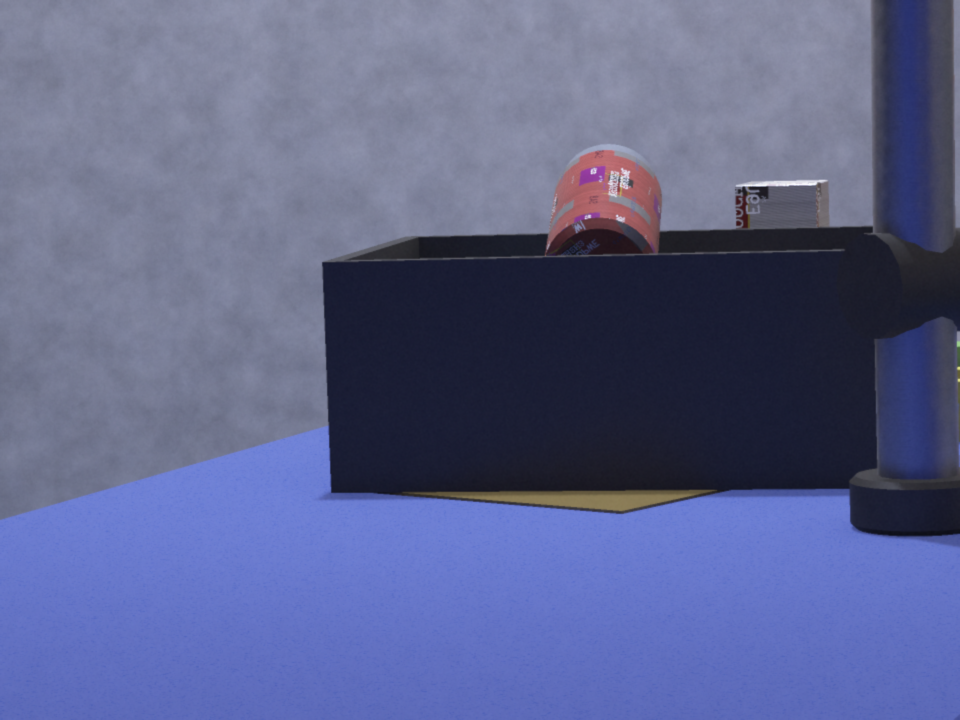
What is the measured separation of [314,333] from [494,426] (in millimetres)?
2731

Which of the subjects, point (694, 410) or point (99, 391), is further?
point (99, 391)

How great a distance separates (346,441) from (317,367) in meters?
2.704

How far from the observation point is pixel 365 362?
230.6cm

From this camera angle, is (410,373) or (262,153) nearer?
(410,373)

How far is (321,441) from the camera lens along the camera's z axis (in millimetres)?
2655

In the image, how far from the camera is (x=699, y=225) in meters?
4.993

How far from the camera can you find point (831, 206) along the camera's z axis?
499.1 cm

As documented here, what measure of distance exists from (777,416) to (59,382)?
2897 millimetres

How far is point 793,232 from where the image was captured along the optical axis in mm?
2527

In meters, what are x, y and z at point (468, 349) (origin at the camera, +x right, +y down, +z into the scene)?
(-0.008, -0.008, 2.291)

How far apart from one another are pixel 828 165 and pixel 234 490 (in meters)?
2.746

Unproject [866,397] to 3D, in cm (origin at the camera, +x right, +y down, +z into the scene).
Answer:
(27.4, 2.7, 224.2)

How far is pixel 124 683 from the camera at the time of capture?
1.642 meters

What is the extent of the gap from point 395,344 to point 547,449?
0.135 metres

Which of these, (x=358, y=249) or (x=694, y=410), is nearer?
(x=694, y=410)

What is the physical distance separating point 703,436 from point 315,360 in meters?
2.779

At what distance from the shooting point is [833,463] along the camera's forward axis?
2.251 metres

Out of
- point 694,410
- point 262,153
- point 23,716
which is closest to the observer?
point 23,716

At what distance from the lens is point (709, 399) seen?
2263 mm

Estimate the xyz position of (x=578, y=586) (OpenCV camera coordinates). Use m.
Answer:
(0.059, 0.136, 1.893)

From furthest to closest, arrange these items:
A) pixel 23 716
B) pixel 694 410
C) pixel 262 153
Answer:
pixel 262 153
pixel 694 410
pixel 23 716

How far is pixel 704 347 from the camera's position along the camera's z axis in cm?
226.0
